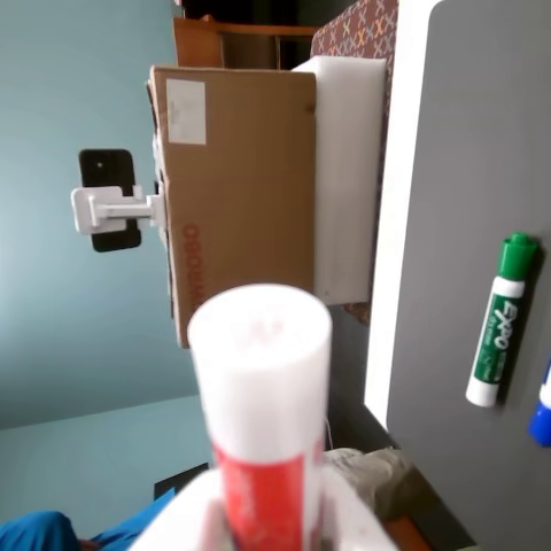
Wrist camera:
How long is the green marker at (518, 247) physically? Report lengths in cm.
11.9
Depth-wise, which is further back, the green marker at (518, 247) or the cardboard box at (234, 131)?
cardboard box
